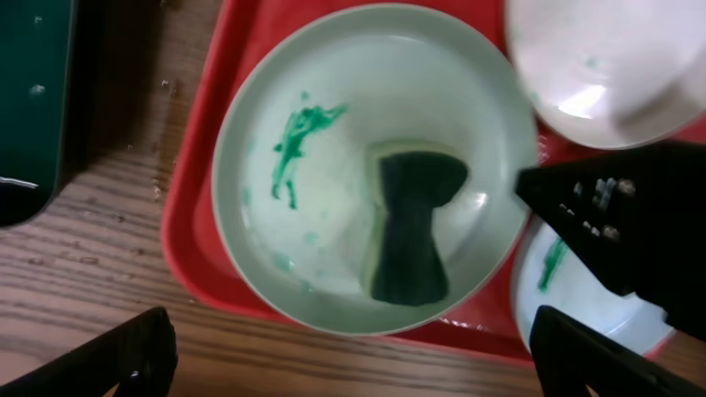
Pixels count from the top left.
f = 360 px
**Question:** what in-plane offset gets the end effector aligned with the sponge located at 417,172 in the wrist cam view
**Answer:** Right 3.3cm, up 0.4cm

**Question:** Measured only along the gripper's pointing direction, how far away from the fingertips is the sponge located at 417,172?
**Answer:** Approx. 10.1cm

